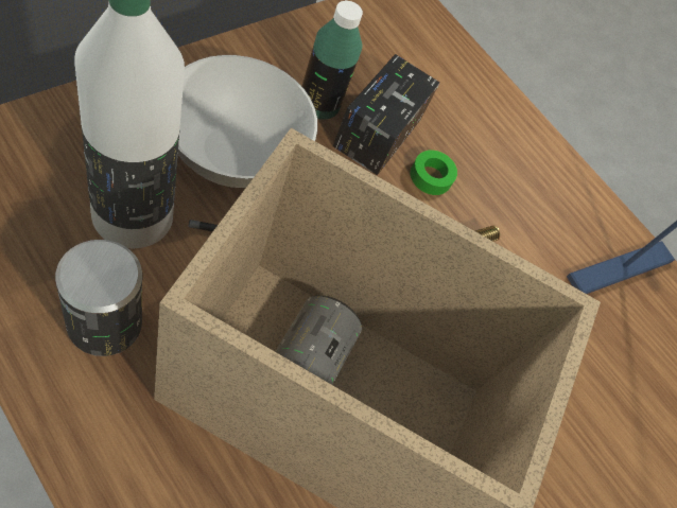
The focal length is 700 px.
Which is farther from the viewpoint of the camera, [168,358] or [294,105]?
[294,105]

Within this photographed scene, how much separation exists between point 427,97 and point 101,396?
514mm

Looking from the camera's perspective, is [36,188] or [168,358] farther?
[36,188]

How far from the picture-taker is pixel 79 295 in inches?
23.70

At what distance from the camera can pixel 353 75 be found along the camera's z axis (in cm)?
96.8

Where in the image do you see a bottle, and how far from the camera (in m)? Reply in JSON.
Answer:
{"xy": [129, 116], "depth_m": 0.576}

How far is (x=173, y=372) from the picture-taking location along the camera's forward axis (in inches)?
23.54

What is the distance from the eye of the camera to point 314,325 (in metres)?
0.692

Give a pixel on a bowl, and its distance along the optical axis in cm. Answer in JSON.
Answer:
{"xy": [239, 117], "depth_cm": 87.4}

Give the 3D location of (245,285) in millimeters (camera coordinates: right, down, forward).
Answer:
(-102, 35, 766)

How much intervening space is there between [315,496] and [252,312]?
0.202 m

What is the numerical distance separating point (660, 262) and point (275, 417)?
0.596m

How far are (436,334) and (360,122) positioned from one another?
27.6 cm

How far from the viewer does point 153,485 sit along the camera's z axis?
64.3 cm

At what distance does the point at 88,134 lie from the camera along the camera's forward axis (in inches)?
24.30

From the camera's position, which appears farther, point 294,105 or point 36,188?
point 294,105

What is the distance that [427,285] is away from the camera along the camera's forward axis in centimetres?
66.9

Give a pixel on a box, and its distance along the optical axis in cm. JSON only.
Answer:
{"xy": [385, 114], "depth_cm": 84.4}

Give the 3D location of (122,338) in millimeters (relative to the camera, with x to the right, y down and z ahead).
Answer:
(-208, 82, 669)

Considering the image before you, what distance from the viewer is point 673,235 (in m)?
2.066
